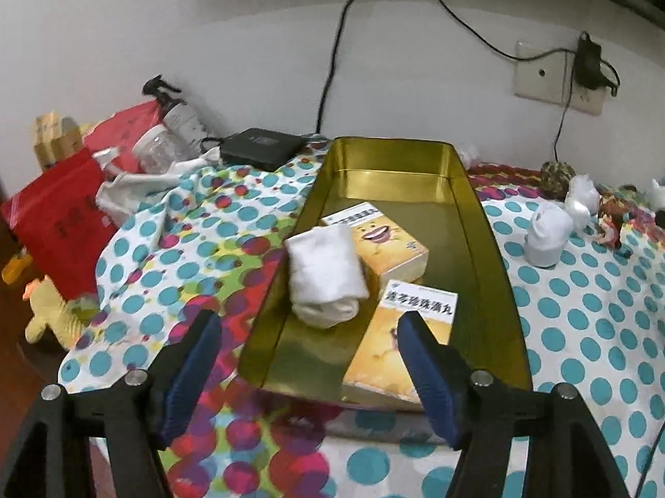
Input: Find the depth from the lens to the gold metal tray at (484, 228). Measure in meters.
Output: Close to 0.234 m.
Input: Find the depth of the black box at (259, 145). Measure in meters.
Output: Close to 0.479 m.
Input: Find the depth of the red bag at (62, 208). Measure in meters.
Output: Close to 0.321 m.
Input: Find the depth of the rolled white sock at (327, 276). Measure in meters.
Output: Close to 0.196 m.
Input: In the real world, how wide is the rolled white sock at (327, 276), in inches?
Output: Looks like 1.9 in.
